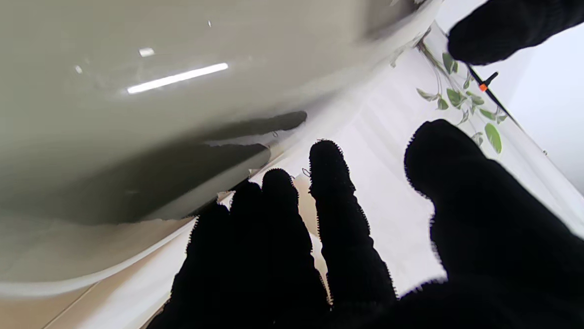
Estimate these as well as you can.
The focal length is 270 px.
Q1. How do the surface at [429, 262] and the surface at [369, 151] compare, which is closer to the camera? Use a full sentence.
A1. Of the surface at [429, 262] and the surface at [369, 151], the camera is closer to the surface at [429, 262].

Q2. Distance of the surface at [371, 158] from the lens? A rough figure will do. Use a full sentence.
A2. The surface at [371, 158] sits 26 inches from the camera.

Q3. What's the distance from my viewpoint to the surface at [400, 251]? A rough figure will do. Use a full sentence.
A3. Measured from the camera, the surface at [400, 251] is 22 inches away.

